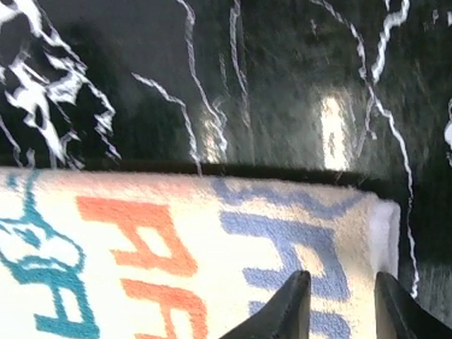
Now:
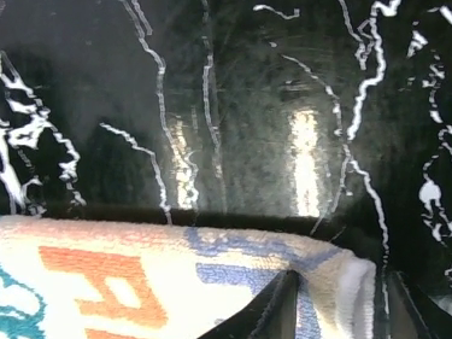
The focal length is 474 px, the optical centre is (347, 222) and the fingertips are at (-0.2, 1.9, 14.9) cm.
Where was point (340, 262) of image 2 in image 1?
[366, 206]
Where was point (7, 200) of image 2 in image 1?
[48, 156]
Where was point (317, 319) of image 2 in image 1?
[342, 268]
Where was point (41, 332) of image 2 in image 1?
[81, 283]
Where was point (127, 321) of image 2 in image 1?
[160, 271]
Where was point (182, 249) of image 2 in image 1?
[209, 197]
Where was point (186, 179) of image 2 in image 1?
[214, 127]
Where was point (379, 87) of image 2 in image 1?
[403, 26]
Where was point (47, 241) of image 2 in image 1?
[84, 192]
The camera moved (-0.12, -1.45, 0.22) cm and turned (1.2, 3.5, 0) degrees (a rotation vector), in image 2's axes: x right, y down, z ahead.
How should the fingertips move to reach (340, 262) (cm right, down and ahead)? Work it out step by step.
Match in image 1: (366, 206)
Lens distortion: small
Without the rotation = (366, 206) rotated by (-1.2, -3.5, 0) degrees = (337, 216)
Disparity in y = 216 - 262 = -46 px
Pixels from centre = 216 - 222 = -6 px
Depth = (focal length × move down - pixels from centre × move ahead) / disparity = (474 × (-1.45) - (-6) × 0.22) / (-46) = (-687.3 - (-1.32)) / (-46) = -685.98 / (-46) = 14.9 cm
Right of the camera = (x - centre x) × depth / focal length = (340 - 347) × 14.9 / 474 = -0.2 cm
Down from the camera = (y - centre y) × depth / focal length = (262 - 222) × 14.9 / 474 = 1.3 cm
Offset = (right, down, depth) - fingertips = (-0.2, 1.3, 14.9) - (-0.2, 1.9, 14.9) = (0.0, -0.6, 0.0) cm
Is that point where the fingertips would close? maybe
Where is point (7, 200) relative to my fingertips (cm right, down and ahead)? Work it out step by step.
Match in image 1: (48, 156)
Lens distortion: small
Without the rotation = (48, 156) rotated by (-1.2, -3.5, 0) degrees = (7, 164)
Disparity in y = 164 - 200 = -36 px
Pixels from centre = 164 - 222 = -58 px
Depth = (focal length × move down - pixels from centre × move ahead) / disparity = (474 × (-1.45) - (-58) × 0.22) / (-36) = (-687.3 - (-12.76)) / (-36) = -674.54 / (-36) = 18.7 cm
Right of the camera ≈ -13.6 cm
Down from the camera ≈ -0.9 cm
Offset = (right, down, depth) - fingertips = (-13.6, -0.9, 18.7) - (-0.2, 1.9, 14.9) = (-13.4, -2.8, 3.8) cm
Is that point where the fingertips would close? no
